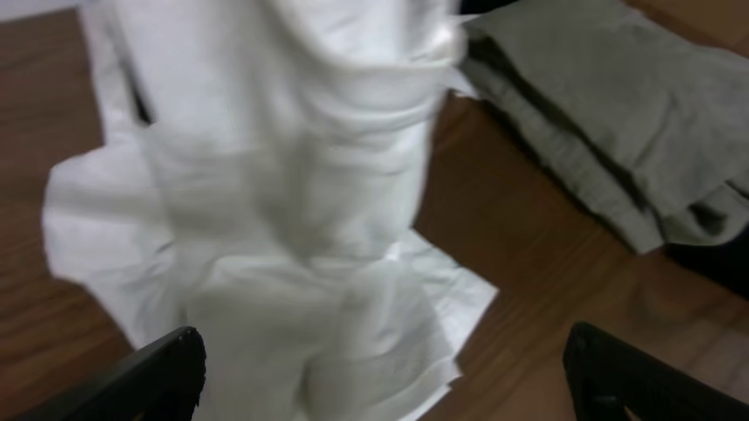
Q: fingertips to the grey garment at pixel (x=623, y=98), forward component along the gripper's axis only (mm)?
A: 244 mm
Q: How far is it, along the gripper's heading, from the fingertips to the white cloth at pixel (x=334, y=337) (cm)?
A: 10.1 cm
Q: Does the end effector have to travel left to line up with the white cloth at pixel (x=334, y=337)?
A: yes
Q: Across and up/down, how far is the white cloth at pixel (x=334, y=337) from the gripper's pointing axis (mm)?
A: 26 mm left, then 97 mm down
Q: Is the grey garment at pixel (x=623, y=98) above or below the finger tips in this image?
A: above
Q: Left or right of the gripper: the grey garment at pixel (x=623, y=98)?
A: right
